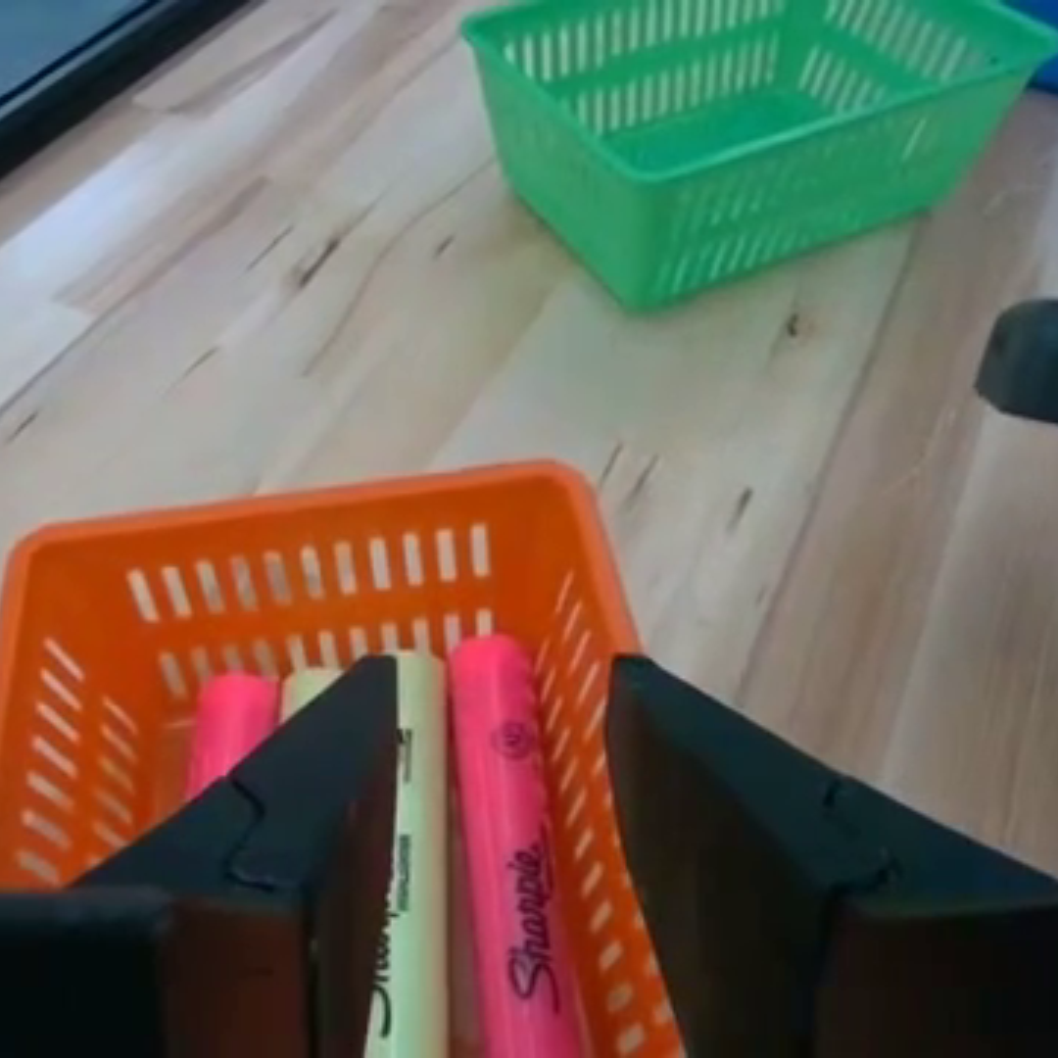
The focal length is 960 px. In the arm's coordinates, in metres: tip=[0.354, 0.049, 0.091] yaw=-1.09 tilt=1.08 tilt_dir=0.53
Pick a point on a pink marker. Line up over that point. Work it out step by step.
Pink marker: at (521, 941)
Spot straight below the gripper: (519, 941)
Error right in the picture: about 0.000 m
Error up in the picture: about 0.000 m
Picture right, in the arm's axes = (cos(yaw), sin(yaw)) = (cos(-1.09), sin(-1.09)) = (0.462, -0.887)
Picture up, in the arm's axes = (-sin(yaw), cos(yaw)) = (0.887, 0.462)
Move = error right * picture right + error up * picture up = 0.000 * (0.462, -0.887) + 0.000 * (0.887, 0.462) = (0.000, 0.000) m
Target = tip + move = (0.354, 0.049) + (0.000, 0.000) = (0.354, 0.049) m
Distance to move = sqrt(0.000^2 + 0.000^2) = 0.000 m
Lined up before moving (within 0.02 m)? 0.000 < 0.02, so yes
